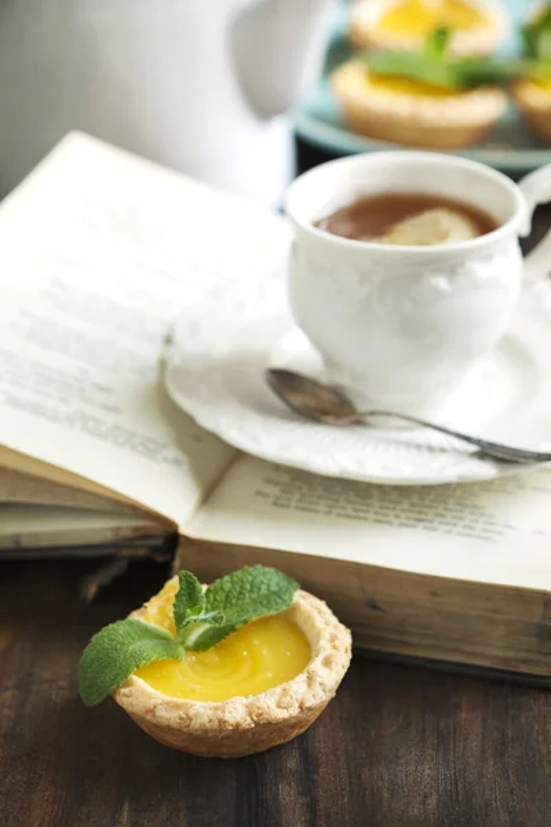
**Question:** What distance is the mint sprig on tart at (189, 626) from the camera at?
**Answer:** Around 48.0 centimetres.

**Question:** Camera-to-tart crust shell at (254, 710) range?
**Answer:** About 45.3 centimetres from the camera.

**Question:** Depth estimate for the lemon curd filling at (227, 659), please.
**Answer:** That's 48.0 centimetres.

**Question:** Between the lemon curd filling at (227, 659) and the mint sprig on tart at (189, 626), what's the distance?
**Answer:** approx 1.5 centimetres

**Question:** I need to know if the surface at (143, 488) is closer than 40 centimetres to the camera.
**Answer:** No

